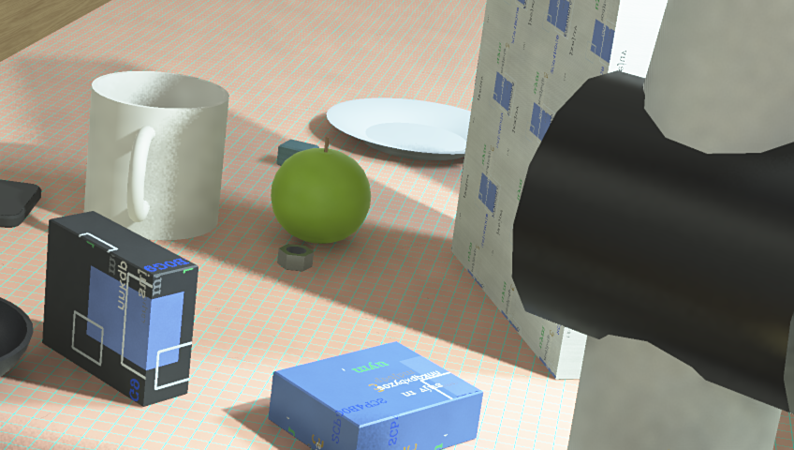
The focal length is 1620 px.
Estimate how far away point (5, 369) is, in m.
0.79
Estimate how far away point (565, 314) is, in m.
0.61
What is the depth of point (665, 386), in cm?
59.5
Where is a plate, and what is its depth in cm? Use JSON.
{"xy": [404, 127], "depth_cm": 133.4}
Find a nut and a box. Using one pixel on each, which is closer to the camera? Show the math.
Nut: pixel (295, 257), depth ≈ 101.3 cm
Box: pixel (374, 402), depth ≈ 79.2 cm
Depths: 79.2 < 101.3
Answer: box
